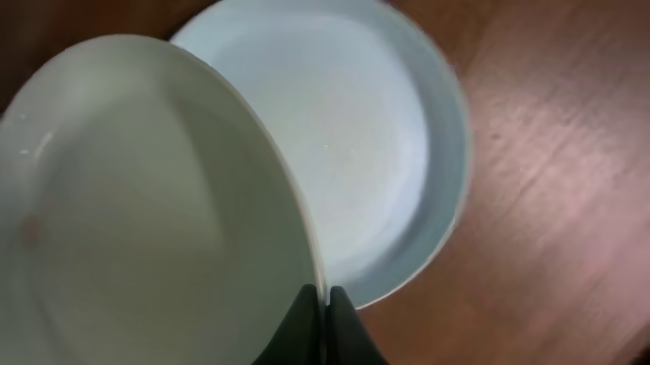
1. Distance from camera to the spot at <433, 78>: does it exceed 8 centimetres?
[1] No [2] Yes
[2]
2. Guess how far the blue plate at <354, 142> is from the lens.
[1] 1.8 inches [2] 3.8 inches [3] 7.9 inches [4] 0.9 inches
[3]
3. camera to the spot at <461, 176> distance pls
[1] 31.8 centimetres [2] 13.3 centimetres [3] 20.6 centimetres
[3]
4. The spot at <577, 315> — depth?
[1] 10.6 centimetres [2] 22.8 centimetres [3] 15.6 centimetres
[2]
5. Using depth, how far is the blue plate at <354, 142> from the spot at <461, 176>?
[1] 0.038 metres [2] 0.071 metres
[2]
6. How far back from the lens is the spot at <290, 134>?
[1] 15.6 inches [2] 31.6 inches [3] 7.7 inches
[3]
